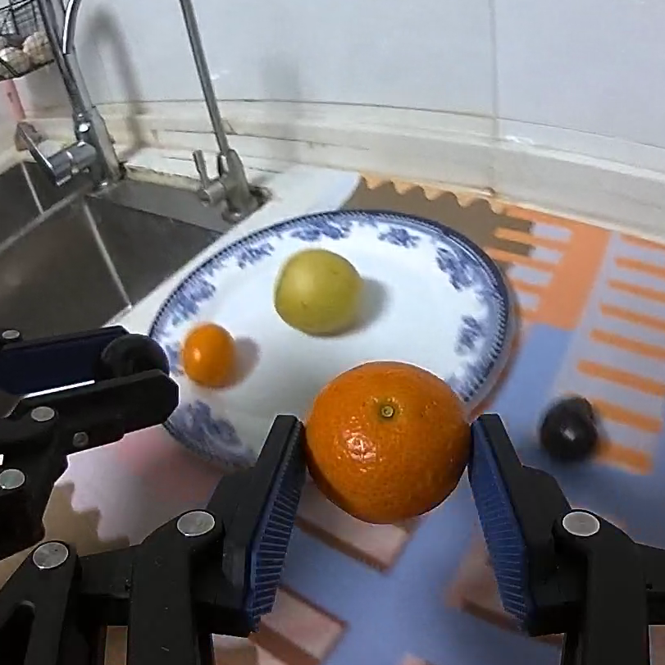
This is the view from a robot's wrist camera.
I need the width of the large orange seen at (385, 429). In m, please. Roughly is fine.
Around 0.04 metres, I'd say.
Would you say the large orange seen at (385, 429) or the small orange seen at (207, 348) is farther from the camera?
The small orange lies farther out.
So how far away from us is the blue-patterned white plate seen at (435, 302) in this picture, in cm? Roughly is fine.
Approximately 30 centimetres.
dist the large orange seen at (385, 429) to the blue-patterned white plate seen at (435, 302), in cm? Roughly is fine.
Close to 20 centimetres.
